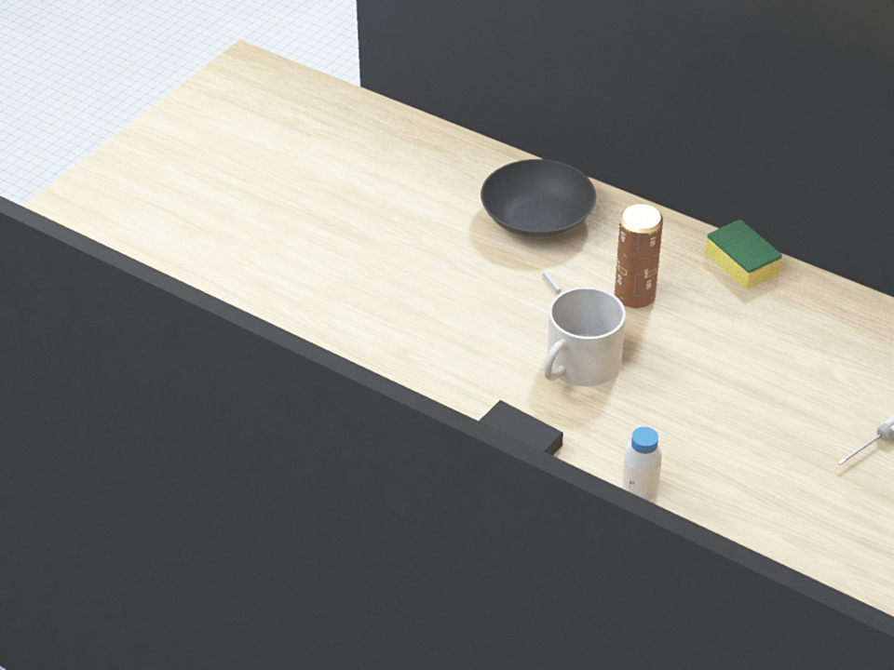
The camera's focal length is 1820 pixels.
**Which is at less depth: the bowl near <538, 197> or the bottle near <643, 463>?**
The bottle

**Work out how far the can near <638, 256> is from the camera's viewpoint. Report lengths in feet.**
7.4 feet

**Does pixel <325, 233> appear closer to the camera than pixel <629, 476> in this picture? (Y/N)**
N

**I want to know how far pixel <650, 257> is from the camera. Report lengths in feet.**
7.4 feet

